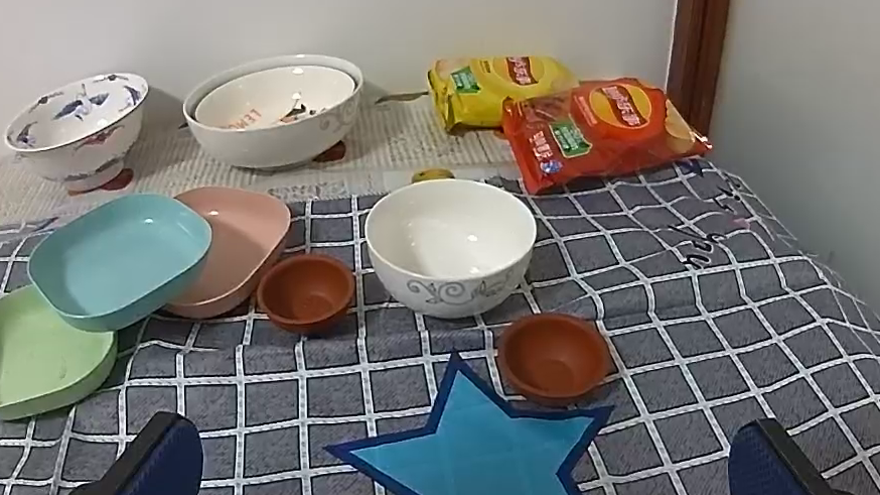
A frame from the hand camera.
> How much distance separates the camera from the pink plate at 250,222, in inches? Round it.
21 in.
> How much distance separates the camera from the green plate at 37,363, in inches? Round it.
16 in.
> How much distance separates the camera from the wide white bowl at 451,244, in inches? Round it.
19 in.
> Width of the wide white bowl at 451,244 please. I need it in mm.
118 mm.
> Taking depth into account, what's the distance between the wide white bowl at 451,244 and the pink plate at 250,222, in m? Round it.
0.18 m.
